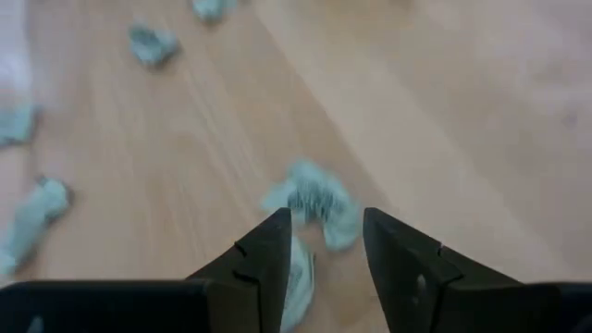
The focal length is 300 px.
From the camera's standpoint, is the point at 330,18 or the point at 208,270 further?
the point at 330,18

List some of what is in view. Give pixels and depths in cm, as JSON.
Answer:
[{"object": "packet", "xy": [310, 200], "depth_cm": 15.5}]

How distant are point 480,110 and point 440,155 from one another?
36 millimetres

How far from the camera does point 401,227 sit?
0.087m

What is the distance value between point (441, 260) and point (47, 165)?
0.809 feet

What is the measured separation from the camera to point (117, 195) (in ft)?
0.594

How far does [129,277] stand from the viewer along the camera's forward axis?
15.7 centimetres

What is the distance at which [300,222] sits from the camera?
152mm

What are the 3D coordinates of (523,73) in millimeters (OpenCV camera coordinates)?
(126, -53, 166)

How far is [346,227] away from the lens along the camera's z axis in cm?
14.5

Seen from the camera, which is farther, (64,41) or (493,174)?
(64,41)

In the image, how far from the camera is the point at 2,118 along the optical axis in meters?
0.228

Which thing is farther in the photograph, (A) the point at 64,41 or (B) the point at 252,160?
(A) the point at 64,41

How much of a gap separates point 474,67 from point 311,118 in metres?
0.100

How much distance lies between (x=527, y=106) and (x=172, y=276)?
0.673 ft

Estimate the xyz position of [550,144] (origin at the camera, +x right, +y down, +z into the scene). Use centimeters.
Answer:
(12.4, -1.2, 14.6)

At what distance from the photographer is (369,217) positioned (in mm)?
98

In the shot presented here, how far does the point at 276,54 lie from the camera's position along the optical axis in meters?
0.210
